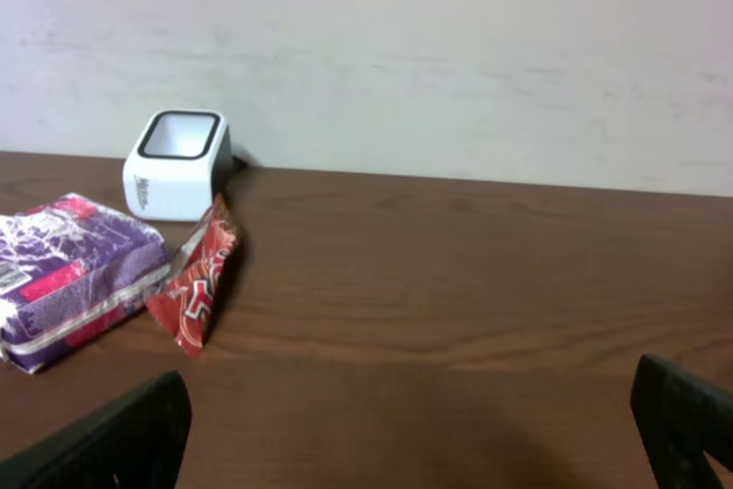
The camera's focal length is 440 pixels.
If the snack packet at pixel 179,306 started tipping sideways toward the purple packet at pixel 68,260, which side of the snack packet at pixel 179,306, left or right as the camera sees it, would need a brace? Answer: left
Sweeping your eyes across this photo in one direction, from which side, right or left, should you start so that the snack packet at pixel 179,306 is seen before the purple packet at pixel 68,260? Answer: right
